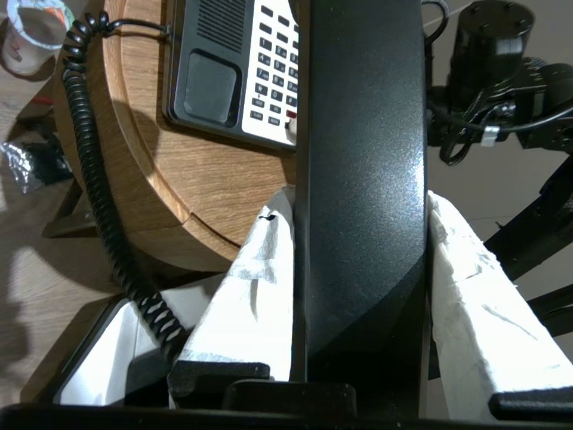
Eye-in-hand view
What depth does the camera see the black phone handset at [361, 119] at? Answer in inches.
3.8
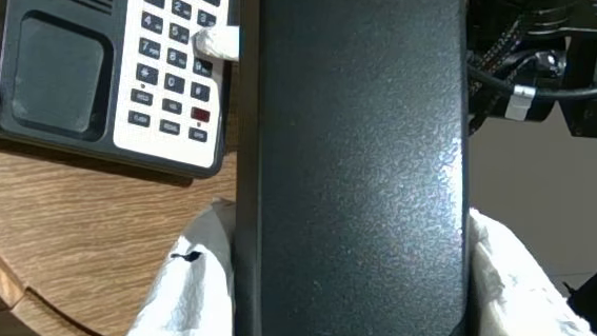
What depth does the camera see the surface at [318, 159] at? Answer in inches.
3.8
